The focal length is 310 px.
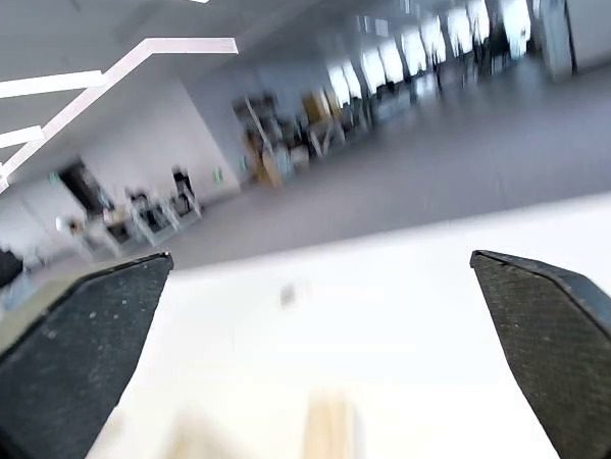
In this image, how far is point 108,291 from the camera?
73mm

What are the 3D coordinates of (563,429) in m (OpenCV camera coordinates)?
(0.054, 0.042, 0.061)

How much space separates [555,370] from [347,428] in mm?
284

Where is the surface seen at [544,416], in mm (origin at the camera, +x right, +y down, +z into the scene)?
(55, 43, 67)

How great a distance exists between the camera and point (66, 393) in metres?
0.064

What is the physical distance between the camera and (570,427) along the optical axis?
5.9 centimetres

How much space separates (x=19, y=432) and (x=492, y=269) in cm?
11.5

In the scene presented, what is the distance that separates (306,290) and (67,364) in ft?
1.703

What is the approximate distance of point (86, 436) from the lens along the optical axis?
68 mm

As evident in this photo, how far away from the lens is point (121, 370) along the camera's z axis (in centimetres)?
7.7

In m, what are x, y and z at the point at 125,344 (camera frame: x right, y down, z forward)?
(-0.045, 0.029, 0.078)

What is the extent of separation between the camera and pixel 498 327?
0.085 meters

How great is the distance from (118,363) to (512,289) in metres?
0.100

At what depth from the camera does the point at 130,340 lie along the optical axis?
0.079 metres

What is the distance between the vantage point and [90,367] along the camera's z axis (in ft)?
0.224

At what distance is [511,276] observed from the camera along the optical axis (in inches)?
3.07

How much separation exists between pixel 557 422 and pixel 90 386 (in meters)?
0.102
